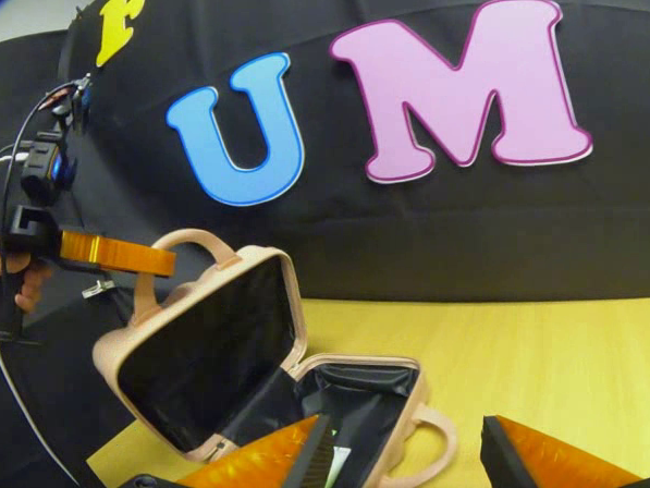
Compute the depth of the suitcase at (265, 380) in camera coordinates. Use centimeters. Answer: Around 49.9 centimeters.
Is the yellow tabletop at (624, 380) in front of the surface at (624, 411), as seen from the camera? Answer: Nope
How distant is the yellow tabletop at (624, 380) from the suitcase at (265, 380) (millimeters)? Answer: The distance is about 562 millimeters.
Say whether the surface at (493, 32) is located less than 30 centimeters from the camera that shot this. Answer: Nope
